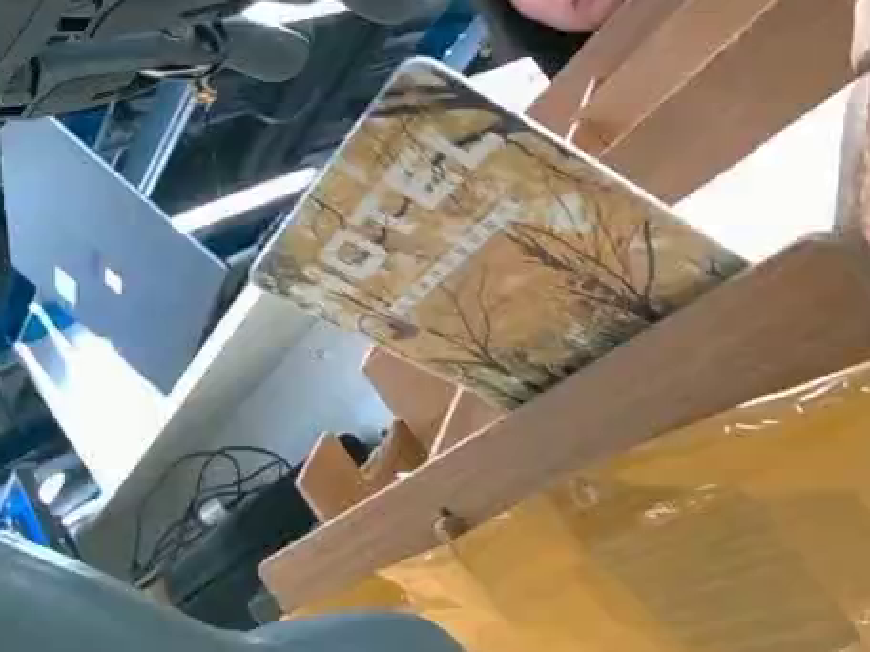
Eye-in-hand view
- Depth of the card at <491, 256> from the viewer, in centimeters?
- About 10.1 cm from the camera.
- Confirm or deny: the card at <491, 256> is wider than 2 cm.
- yes
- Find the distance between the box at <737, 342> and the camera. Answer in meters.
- Maybe 0.093 m.
